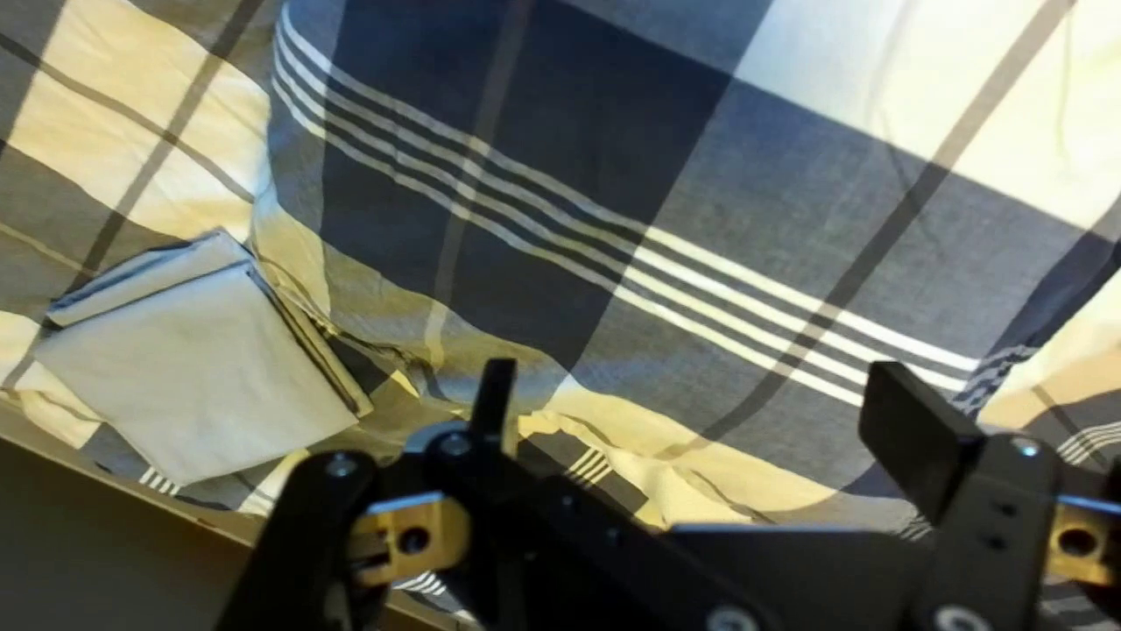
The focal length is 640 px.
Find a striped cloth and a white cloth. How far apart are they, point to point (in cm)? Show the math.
Striped cloth: pixel (702, 202), depth ≈ 24.7 cm
White cloth: pixel (177, 353), depth ≈ 53.2 cm
Gap across the image ≈ 38.1 cm
Depth gap = 53.2 - 24.7 = 28.5 cm
Distance = √(gap across the image² + depth gap²) = √(38.1² + 28.5²) = 47.6 cm
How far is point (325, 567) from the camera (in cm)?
8.6
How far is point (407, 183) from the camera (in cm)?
28.6
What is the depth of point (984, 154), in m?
0.230
